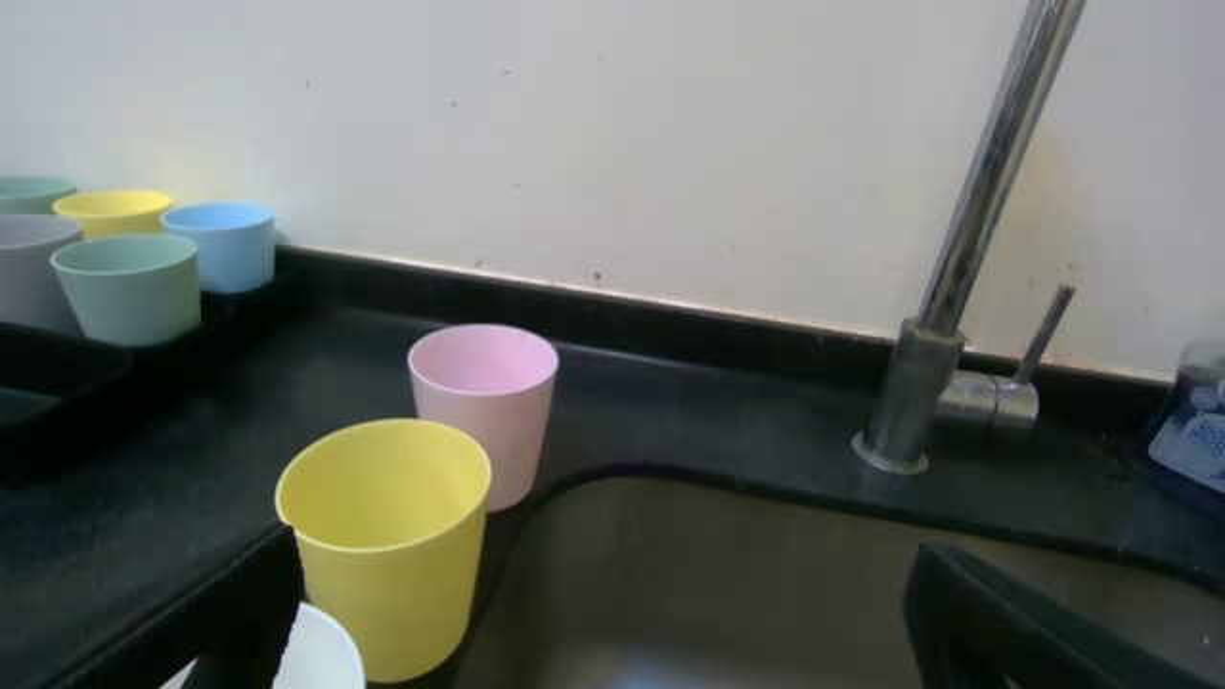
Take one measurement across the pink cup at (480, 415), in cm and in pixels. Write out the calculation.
True size ≈ 6.7 cm
Edge pixels: (416, 404), (546, 427)
Size in the image = √((546 - 416)² + (427 - 404)²) = 132 px
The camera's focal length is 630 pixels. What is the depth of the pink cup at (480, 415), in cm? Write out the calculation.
Depth = focal length · true size / size in the image = 630 · 6.7 / 132 = 32.0 cm
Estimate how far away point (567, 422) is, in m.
0.419
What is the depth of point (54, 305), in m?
0.394
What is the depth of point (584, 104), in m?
0.461
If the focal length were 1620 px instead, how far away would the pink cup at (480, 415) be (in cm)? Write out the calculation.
Depth = focal length · true size / size in the image = 1620 · 6.7 / 132 = 82.2 cm
